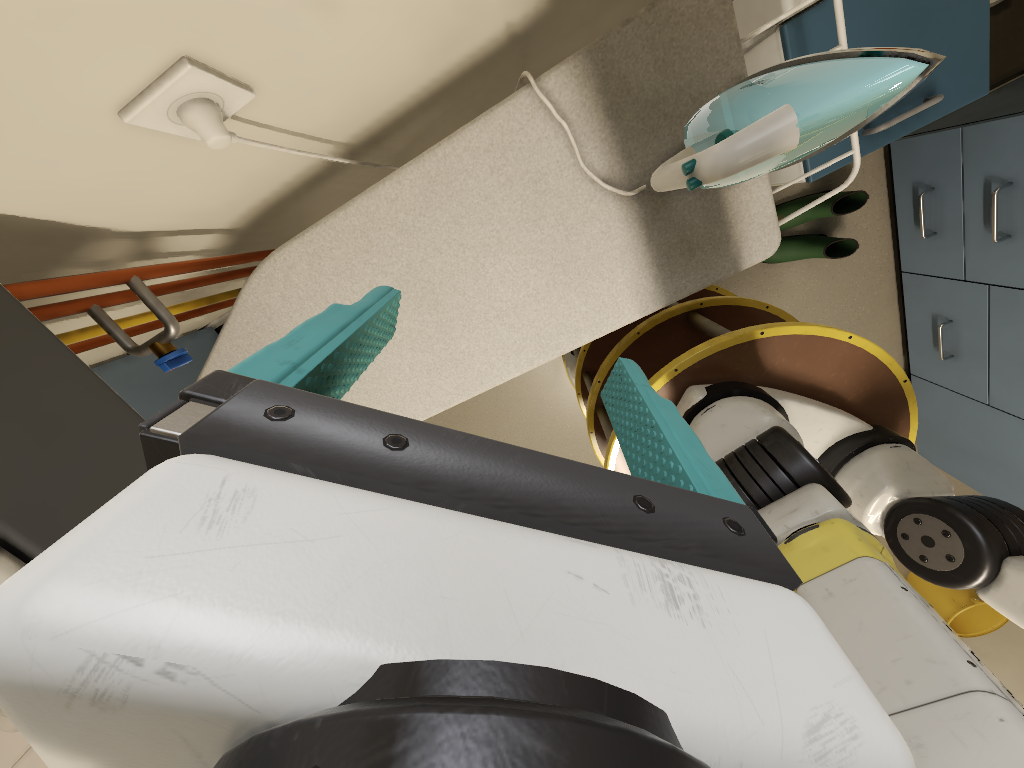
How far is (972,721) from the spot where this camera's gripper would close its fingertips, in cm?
33.9

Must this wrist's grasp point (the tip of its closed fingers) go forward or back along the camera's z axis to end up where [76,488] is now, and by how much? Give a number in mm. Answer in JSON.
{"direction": "forward", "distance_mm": 118}

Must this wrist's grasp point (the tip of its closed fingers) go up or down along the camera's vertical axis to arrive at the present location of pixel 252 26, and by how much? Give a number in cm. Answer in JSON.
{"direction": "up", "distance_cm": 28.0}

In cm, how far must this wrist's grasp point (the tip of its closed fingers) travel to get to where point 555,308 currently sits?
45.1

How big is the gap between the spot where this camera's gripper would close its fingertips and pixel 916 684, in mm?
342

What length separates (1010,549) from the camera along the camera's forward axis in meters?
0.464

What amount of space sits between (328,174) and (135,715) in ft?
2.756

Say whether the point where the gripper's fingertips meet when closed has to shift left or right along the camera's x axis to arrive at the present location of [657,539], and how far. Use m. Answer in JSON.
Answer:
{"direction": "right", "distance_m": 0.029}

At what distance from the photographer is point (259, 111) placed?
0.413 metres

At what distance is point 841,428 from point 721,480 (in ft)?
2.346

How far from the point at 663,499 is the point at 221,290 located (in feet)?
4.489

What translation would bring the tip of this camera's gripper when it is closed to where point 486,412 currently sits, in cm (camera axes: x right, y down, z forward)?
(-11.7, 15.2, 152.2)

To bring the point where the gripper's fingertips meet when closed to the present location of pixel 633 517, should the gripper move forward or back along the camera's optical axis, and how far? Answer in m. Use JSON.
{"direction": "back", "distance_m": 0.115}

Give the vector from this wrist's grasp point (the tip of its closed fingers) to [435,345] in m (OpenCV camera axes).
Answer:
(-0.133, -0.049, 0.464)

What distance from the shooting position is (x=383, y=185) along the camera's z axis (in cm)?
54.6

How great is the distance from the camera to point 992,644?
188.3cm

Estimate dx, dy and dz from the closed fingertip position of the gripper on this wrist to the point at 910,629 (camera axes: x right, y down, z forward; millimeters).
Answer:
(283, 192, 73)

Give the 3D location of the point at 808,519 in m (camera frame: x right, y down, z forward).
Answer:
(0.305, 0.139, 0.376)

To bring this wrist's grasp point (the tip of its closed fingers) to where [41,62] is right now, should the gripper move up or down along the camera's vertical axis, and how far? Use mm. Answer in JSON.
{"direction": "up", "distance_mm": 197}

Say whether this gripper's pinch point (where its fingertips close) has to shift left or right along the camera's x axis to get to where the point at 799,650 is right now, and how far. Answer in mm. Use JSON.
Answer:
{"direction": "right", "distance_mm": 45}
